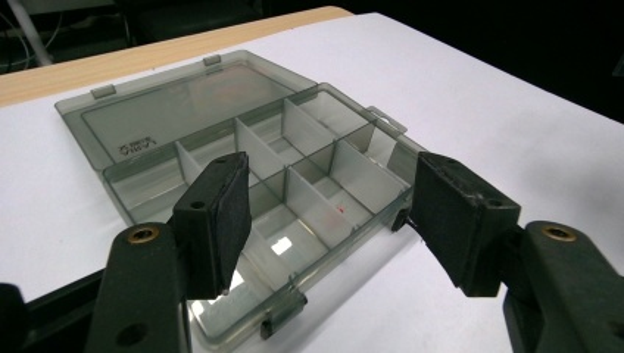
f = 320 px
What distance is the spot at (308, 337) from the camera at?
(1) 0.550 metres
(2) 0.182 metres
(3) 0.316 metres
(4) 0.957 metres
(2)
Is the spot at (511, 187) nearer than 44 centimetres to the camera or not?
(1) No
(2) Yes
(2)
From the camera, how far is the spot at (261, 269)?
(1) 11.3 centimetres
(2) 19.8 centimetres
(2)
